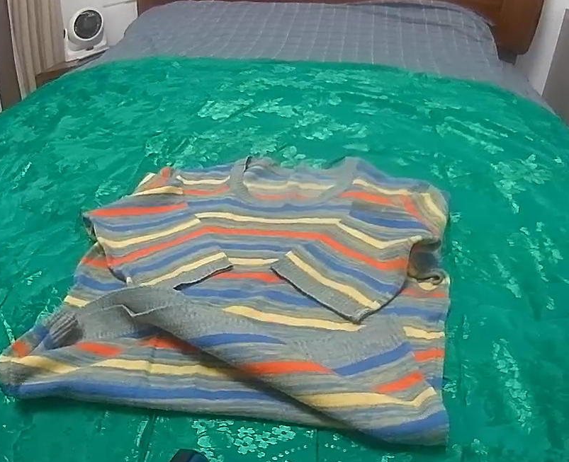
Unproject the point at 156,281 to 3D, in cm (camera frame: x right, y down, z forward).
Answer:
(-12.0, 4.2, 39.6)

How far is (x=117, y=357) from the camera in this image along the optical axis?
309mm

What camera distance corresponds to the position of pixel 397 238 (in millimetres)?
416

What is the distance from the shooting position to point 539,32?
1596 millimetres

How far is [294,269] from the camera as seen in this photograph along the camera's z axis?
404 millimetres

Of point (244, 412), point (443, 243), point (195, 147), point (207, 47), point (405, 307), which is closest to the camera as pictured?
point (244, 412)

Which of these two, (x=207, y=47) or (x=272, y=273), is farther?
(x=207, y=47)

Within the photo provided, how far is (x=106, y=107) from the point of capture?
88.2cm

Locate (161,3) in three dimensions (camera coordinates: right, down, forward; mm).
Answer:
(-620, -1065, 1795)

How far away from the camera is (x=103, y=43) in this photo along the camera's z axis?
2.018 meters

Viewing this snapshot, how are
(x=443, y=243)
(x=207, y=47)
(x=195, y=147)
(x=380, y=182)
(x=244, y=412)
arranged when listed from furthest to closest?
1. (x=207, y=47)
2. (x=195, y=147)
3. (x=380, y=182)
4. (x=443, y=243)
5. (x=244, y=412)

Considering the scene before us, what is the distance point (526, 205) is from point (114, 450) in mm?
537

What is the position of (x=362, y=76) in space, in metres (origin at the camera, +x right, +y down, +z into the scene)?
(0.165, -0.376, 0.998)

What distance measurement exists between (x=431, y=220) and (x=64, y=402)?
412 millimetres

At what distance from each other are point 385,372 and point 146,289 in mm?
194

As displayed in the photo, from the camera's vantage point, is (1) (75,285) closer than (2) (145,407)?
No

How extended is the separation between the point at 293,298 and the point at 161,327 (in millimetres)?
117

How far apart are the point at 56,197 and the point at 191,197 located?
0.215 metres

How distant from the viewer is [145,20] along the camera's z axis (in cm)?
163.5

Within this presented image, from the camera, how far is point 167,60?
1.211 metres

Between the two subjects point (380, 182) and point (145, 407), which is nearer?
point (145, 407)

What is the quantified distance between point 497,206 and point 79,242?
19.81 inches

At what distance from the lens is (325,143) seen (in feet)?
2.167
